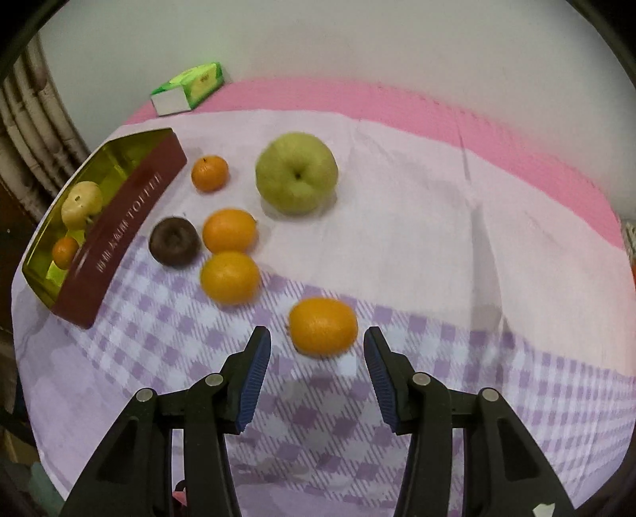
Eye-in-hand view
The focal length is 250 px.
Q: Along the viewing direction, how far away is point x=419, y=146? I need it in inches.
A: 9.8
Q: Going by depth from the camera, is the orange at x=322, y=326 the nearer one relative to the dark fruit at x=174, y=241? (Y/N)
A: Y.
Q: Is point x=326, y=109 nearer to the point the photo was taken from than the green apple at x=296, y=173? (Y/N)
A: N.
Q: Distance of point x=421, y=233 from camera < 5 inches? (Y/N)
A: N.
